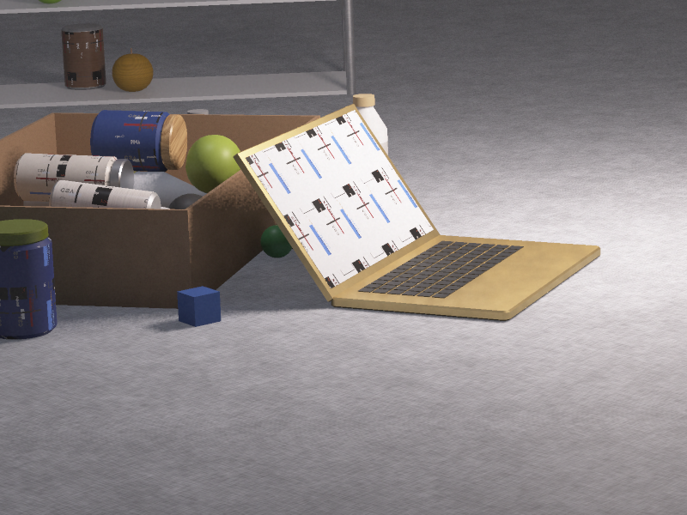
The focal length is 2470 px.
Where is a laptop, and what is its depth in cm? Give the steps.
Pixel: (389, 231)
Edge pixels: (246, 149), (522, 309)
Apparent span = √((522 − 246)² + (309 − 149)²) = 319 px
Real span ≈ 38.4 cm
Distance from the camera = focal length × real span ÷ apparent span = 2470 × 38.4 ÷ 319 = 297.3 cm
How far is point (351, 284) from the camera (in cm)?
296.0
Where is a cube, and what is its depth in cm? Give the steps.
Pixel: (198, 306)
Edge pixels: (177, 308), (219, 304)
Apparent span = √((219 − 177)² + (308 − 304)²) = 42 px
Real span ≈ 4.9 cm
Distance from the camera = focal length × real span ÷ apparent span = 2470 × 4.9 ÷ 42 = 288.2 cm
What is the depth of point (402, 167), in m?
3.683
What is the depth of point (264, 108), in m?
4.207
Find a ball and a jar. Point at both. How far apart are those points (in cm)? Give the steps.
Ball: pixel (275, 242), depth ≈ 313.8 cm
Jar: pixel (80, 169), depth ≈ 326.1 cm
Difference across the image ≈ 27.8 cm
Depth difference = 326.1 − 313.8 = 12.3 cm
Straight-line distance = √(difference across the image² + depth difference²) = √(27.8² + 12.3²) = 30.4 cm
